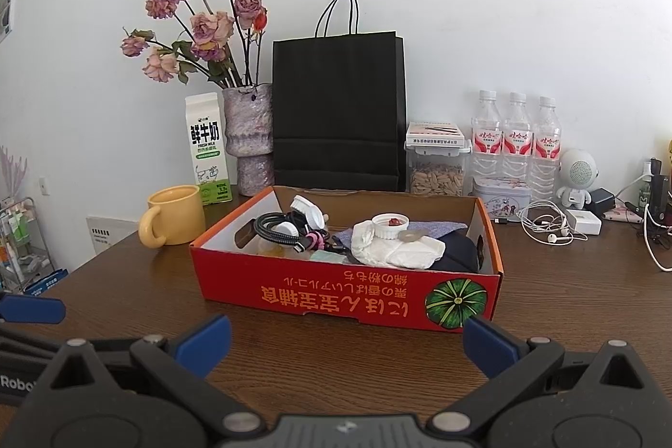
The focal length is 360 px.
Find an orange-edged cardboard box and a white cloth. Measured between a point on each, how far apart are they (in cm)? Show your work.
Orange-edged cardboard box: at (383, 296), depth ≈ 33.5 cm
White cloth: at (372, 251), depth ≈ 37.8 cm
Offset across the image ≈ 4.2 cm
Depth offset = 37.8 - 33.5 = 4.3 cm
Straight-line distance = √(offset across the image² + depth offset²) = √(4.2² + 4.3²) = 6.0 cm
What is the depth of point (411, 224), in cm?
43.9
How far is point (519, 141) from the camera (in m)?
0.610
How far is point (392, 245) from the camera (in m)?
0.378
